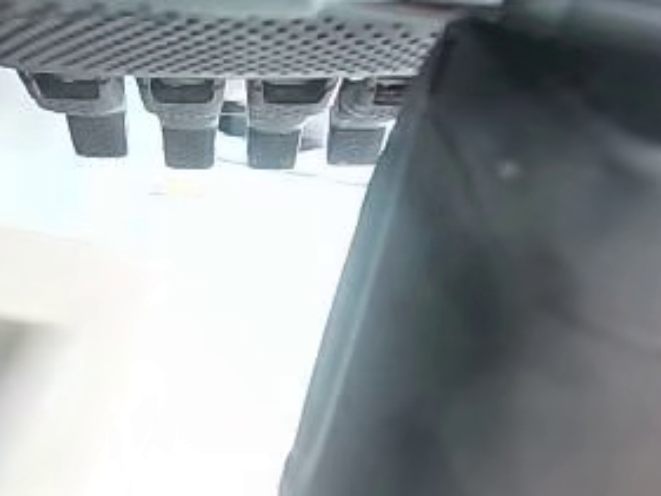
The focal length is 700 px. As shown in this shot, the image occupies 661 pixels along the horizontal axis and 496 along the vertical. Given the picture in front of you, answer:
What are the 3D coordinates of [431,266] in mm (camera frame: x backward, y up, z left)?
(-58, -2, -8)

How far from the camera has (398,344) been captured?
0.061 meters

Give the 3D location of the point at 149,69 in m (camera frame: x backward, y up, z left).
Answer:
(-0.080, 0.021, 0.021)

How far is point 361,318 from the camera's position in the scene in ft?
0.215

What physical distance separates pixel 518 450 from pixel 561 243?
0.054 ft

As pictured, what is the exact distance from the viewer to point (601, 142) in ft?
0.162

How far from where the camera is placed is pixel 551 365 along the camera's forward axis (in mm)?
53

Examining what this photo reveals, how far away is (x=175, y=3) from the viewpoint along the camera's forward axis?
6.0 centimetres

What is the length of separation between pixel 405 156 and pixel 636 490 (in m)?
0.031

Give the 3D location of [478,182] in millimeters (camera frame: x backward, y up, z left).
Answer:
(-54, 5, -11)

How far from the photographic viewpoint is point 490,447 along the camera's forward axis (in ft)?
0.185

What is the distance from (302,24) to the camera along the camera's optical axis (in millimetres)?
66

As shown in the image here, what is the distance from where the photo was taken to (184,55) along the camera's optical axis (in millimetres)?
75

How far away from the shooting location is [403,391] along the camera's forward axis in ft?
0.200
